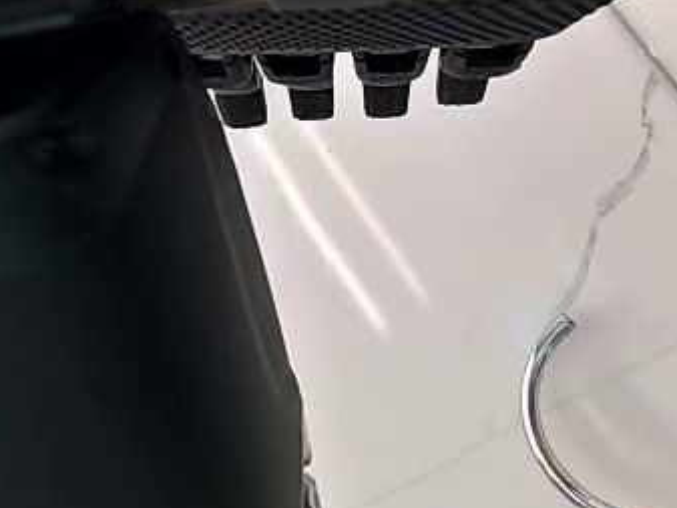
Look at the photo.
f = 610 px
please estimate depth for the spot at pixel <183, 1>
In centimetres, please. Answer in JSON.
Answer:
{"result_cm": 6.5}
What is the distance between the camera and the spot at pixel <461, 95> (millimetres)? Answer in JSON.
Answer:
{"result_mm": 139}
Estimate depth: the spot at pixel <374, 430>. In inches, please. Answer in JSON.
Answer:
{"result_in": 27.8}
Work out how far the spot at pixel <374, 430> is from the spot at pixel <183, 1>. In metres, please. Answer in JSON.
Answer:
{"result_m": 0.682}
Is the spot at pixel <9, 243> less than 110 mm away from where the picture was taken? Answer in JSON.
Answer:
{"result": true}
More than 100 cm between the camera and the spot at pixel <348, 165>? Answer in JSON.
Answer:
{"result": false}
